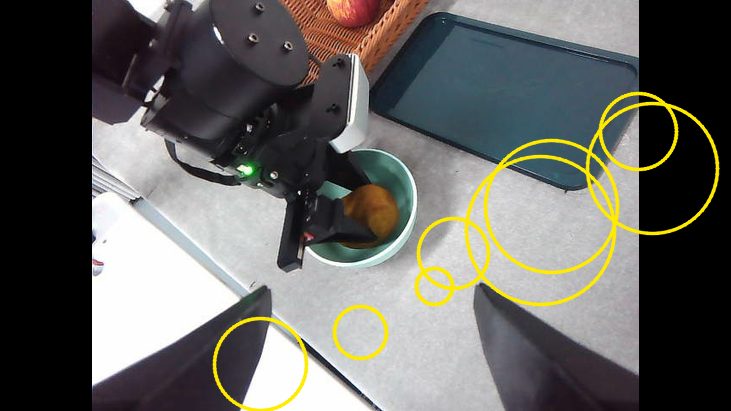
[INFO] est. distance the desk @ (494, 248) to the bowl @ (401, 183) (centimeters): 10.7
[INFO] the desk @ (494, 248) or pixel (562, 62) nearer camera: desk @ (494, 248)
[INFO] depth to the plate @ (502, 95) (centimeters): 42.0
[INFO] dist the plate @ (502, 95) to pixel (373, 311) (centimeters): 26.6
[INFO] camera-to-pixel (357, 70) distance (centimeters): 24.9
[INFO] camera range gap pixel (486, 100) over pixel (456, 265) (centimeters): 6.2
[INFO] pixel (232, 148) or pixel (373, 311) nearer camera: pixel (232, 148)
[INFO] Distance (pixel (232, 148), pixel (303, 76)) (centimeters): 6.8
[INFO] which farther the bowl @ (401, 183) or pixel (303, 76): bowl @ (401, 183)
